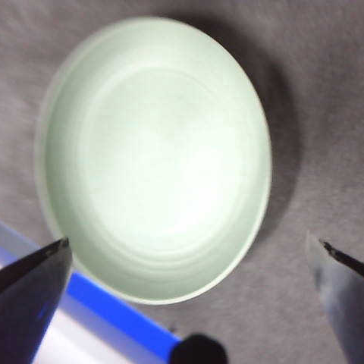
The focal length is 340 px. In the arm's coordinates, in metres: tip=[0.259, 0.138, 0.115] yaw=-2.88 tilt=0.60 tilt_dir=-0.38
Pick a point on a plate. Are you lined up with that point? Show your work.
Plate: pixel (157, 156)
Where the gripper would land if lowered straight down: (257, 221)
Error right in the image ≈ -0.086 m
Error up in the image ≈ 0.042 m
Image right, in the arm's axes = (cos(yaw), sin(yaw)) = (cos(-2.88), sin(-2.88)) = (-0.966, -0.259)
Image up, in the arm's axes = (-sin(yaw), cos(yaw)) = (0.259, -0.966)
Move = error right × image right + error up × image up = -0.086 × (-0.966, -0.259) + 0.042 × (0.259, -0.966) = (0.094, -0.018) m
New position = tip + move = (0.259, 0.138) + (0.094, -0.018) = (0.353, 0.120) m
Length of the move = √(0.094² + (-0.018)²) = 0.096 m
Lined up (within 0.02 m)? 0.096 ≥ 0.02, so no
